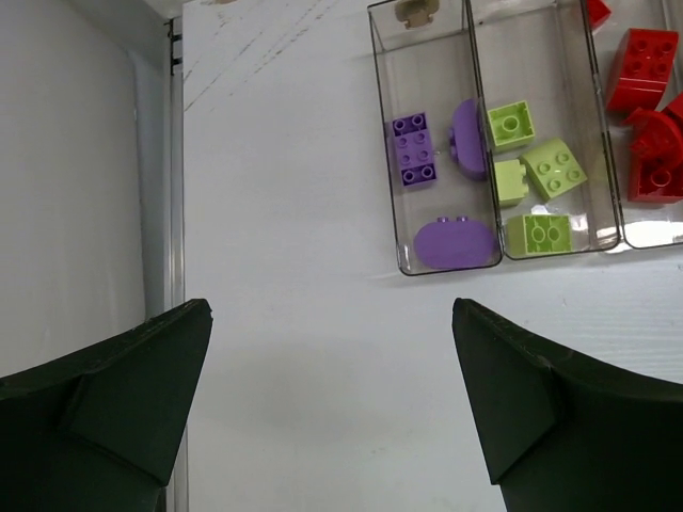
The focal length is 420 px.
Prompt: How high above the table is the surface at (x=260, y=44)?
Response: approximately 0.0 centimeters

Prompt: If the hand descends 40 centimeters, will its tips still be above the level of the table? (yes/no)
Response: no

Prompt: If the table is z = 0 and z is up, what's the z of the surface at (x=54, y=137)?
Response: approximately 6.4 centimeters

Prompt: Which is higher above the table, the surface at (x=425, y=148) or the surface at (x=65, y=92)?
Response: the surface at (x=65, y=92)

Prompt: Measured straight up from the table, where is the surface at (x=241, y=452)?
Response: approximately 0.0 centimeters

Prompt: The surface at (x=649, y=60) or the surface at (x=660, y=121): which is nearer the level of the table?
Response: the surface at (x=649, y=60)

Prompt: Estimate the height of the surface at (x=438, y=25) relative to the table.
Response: approximately 1.8 centimeters

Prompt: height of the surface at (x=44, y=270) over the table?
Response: approximately 8.0 centimeters

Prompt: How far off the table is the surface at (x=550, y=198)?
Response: approximately 2.1 centimeters

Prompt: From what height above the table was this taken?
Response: approximately 38.3 centimeters

